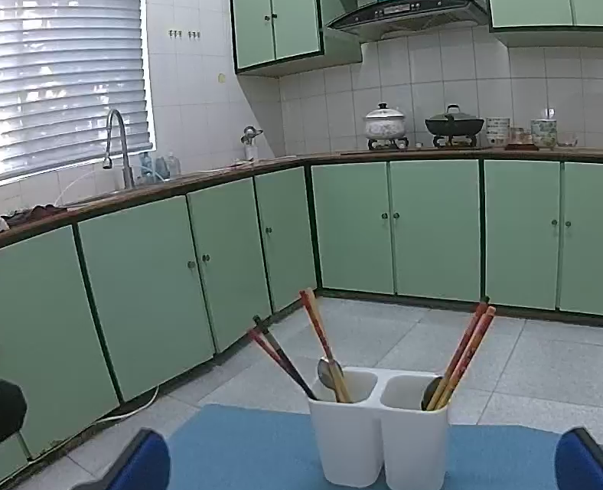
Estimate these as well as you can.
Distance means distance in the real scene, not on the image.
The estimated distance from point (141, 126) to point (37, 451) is 1.6m.
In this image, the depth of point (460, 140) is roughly 2.3m.
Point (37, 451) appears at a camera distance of 1.3m.
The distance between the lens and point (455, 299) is 2.2m.
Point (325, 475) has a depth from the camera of 0.5m.
